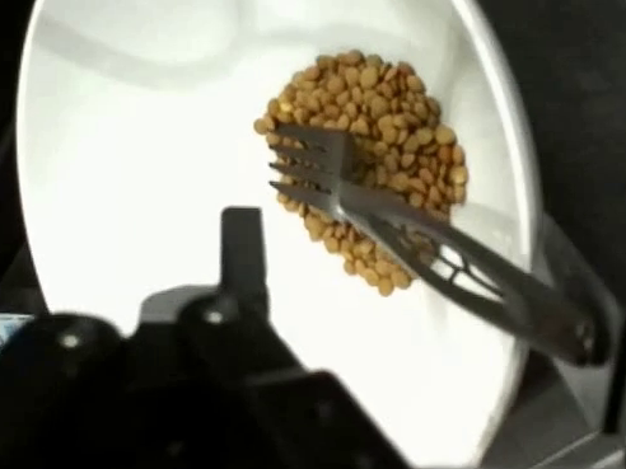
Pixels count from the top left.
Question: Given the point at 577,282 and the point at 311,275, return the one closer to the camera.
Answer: The point at 577,282

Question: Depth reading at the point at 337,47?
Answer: 263 millimeters

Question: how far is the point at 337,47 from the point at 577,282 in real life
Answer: 131 millimeters

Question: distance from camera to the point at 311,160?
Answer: 269 millimeters

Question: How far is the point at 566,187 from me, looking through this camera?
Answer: 251 millimeters

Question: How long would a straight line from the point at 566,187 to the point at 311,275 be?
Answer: 81 millimeters

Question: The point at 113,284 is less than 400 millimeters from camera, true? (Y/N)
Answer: Y

